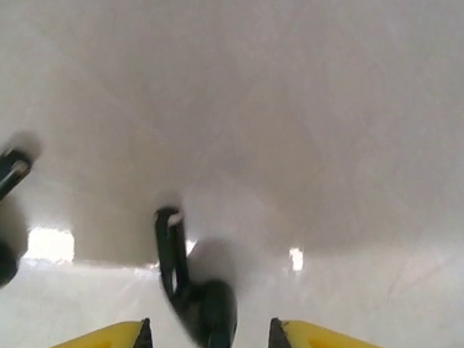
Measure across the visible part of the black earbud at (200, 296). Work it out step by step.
Real size ≈ 3.0 cm
Endpoints: (155, 226), (231, 343)
Size in pixels = √((231 − 155)² + (343 − 226)²) = 140 px
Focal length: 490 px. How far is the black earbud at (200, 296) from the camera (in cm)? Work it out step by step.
Distance from the camera = focal length × real size / size in pixels = 490 × 3.0 / 140 = 10.5 cm
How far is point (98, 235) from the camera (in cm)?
10.4
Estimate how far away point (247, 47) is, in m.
0.09
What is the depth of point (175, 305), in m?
0.11
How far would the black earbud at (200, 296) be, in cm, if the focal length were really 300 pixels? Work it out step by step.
Distance from the camera = focal length × real size / size in pixels = 300 × 3.0 / 140 = 6.4 cm
